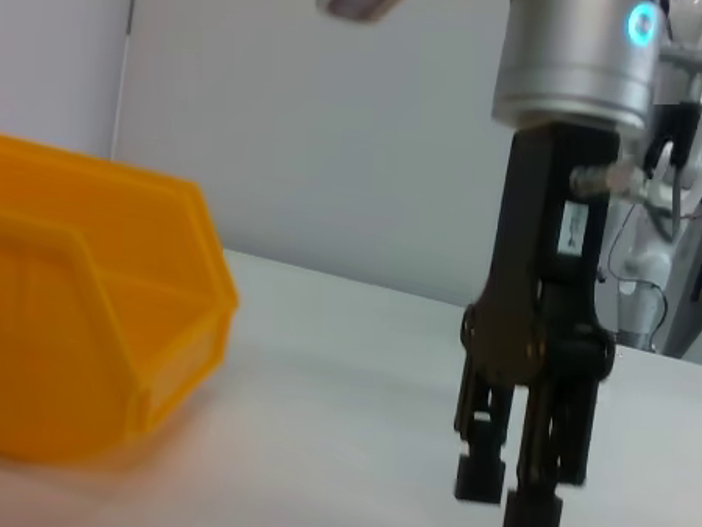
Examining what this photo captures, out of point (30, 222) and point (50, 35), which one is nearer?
point (30, 222)

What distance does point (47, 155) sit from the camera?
0.536 meters

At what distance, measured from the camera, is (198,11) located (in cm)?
84.6

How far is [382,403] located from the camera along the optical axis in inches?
23.37

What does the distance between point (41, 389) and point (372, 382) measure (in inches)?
9.87

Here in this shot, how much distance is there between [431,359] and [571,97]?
36.2 cm

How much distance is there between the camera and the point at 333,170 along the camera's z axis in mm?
856

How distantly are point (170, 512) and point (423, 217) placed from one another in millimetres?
472

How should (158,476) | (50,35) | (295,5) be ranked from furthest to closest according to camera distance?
(295,5), (50,35), (158,476)

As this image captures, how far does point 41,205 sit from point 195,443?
0.533 ft

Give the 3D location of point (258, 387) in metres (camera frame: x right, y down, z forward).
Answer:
(-0.057, 0.076, 0.581)

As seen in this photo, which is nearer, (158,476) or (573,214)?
(573,214)

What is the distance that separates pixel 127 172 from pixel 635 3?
0.291 metres

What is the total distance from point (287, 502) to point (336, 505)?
24 mm

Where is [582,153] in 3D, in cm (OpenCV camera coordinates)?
(8.6, -4.1, 35.7)

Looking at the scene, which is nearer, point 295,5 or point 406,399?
point 406,399

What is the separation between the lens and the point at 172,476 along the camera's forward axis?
0.460m

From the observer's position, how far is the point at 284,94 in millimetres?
848

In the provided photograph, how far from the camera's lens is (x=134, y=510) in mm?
426

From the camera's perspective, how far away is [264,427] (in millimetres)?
528

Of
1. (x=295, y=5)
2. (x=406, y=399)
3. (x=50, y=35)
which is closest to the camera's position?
(x=406, y=399)

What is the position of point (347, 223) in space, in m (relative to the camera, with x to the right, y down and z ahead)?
(-0.004, -0.036, 0.864)

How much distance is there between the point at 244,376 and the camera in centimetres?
59.2
